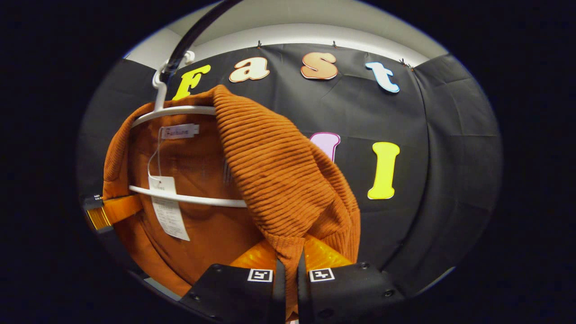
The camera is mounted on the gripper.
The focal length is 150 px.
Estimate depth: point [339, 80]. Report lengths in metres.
Roughly 0.567 m from the viewpoint.
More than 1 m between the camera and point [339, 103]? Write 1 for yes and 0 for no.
0
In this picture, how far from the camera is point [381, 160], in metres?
Approximately 0.550 m.
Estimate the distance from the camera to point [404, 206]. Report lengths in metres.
Looks like 0.537 m.
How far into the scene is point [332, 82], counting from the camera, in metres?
0.570 m or so.
